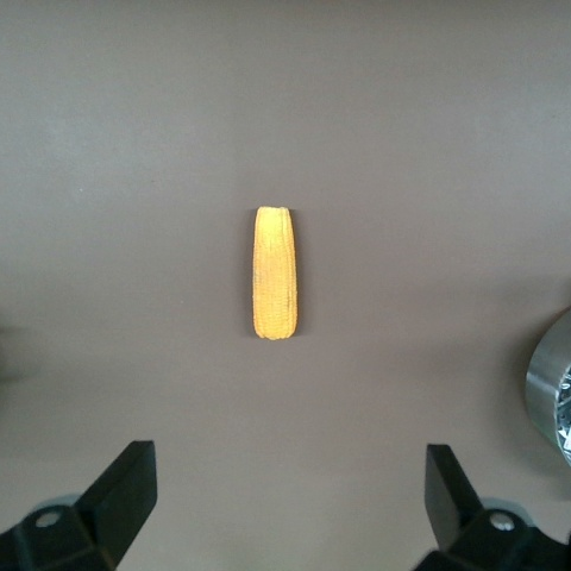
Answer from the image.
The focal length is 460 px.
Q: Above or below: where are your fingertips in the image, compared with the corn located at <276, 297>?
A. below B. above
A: A.
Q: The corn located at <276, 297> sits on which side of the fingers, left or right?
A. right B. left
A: B.
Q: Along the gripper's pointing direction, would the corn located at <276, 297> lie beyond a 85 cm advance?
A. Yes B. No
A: B.
